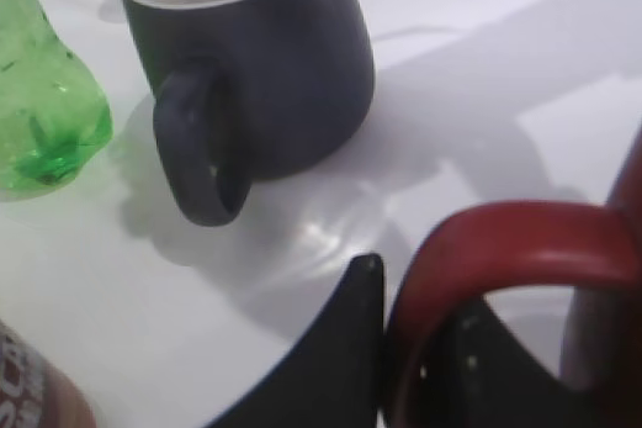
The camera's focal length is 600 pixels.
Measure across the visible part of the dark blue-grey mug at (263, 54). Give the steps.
True size ≈ 8.1 cm
Opposite edges: (149, 82), (365, 30)
Size in pixels = √((365 - 149)² + (82 - 30)²) = 222 px
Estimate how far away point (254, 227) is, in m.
0.230
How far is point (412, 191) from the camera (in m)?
0.232
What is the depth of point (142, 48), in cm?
21.1
